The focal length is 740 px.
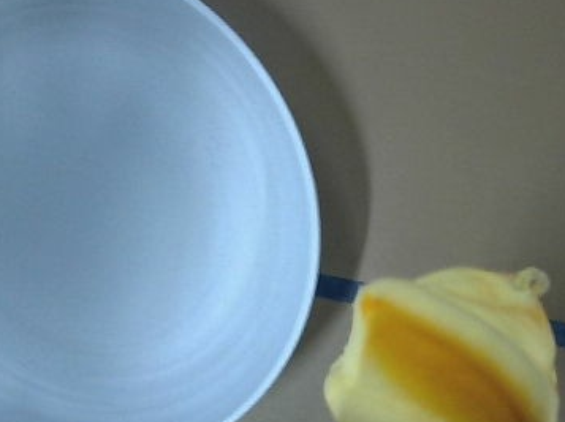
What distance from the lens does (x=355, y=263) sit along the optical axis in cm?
28.8

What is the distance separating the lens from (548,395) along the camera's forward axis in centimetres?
14.4

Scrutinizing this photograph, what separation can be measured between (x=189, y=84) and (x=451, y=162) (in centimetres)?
10.4

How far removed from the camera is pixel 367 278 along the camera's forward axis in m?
0.288

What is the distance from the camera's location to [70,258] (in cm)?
31.5

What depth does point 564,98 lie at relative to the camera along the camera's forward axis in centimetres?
25.7

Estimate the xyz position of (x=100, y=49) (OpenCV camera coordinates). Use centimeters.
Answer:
(-6.9, -6.2, 29.2)

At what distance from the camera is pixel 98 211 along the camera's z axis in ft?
1.011

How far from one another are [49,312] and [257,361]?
96 mm

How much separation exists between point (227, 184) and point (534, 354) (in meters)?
0.164

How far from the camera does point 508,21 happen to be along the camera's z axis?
0.842 feet

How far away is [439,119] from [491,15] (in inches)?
1.64

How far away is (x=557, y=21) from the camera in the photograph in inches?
9.94

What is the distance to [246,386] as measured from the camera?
28.5cm

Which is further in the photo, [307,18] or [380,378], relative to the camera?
[307,18]

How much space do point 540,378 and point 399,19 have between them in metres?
0.161

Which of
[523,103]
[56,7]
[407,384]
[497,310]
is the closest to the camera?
[407,384]

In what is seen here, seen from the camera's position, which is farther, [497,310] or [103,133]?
[103,133]

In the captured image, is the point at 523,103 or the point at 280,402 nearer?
the point at 523,103

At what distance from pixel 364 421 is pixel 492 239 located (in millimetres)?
150

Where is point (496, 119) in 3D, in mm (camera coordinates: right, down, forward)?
(78, -34, 264)

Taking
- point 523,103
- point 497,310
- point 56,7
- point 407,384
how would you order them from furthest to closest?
point 56,7 → point 523,103 → point 497,310 → point 407,384

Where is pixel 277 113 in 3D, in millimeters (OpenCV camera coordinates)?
(-1, -35, 266)
